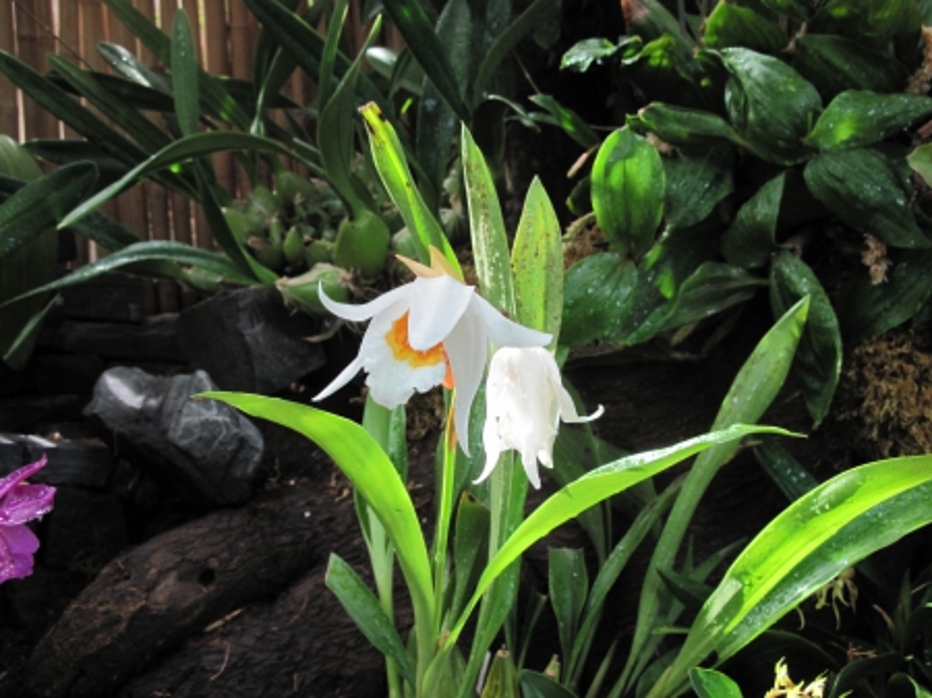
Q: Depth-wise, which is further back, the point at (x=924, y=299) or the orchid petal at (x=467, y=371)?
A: The point at (x=924, y=299)
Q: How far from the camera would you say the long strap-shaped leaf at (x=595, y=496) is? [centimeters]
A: ~45.1 centimeters
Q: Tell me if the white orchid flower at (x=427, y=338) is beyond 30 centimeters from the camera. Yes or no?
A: Yes
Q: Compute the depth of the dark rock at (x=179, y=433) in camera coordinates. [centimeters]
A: ~66.3 centimeters
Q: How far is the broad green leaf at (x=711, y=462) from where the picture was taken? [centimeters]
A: ~56.9 centimeters
